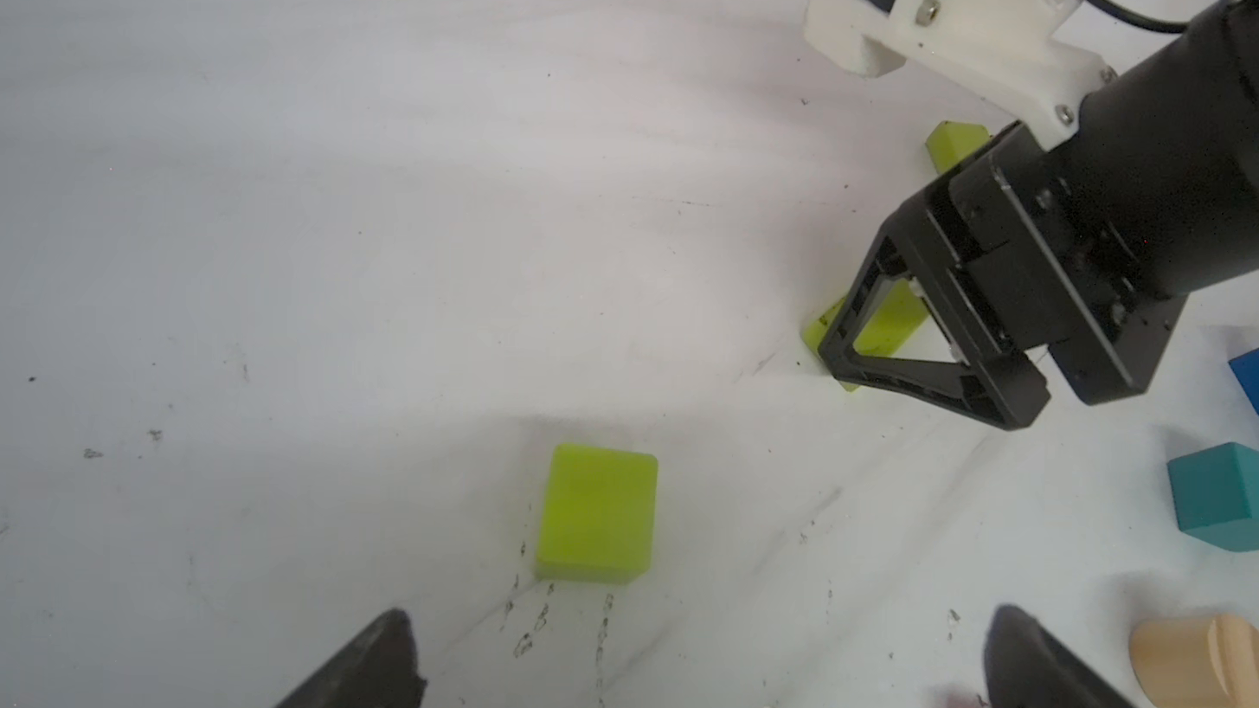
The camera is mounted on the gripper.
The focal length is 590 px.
### Turn the photo upside down with a half-turn. Is the teal block at pixel <1234, 486> then to the right or left of the yellow-green block at pixel <600, 490>?
1) right
2) left
2

### In the camera image, the teal block at pixel <1234, 486> is absent from which side of the yellow-green block at pixel <600, 490>: right or left?
1) right
2) left
2

### If this photo were converted to a disparity image with closer points shown lighter, which would be darker, the teal block at pixel <1234, 486> or the yellow-green block at pixel <600, 490>?
1) the teal block
2) the yellow-green block
1

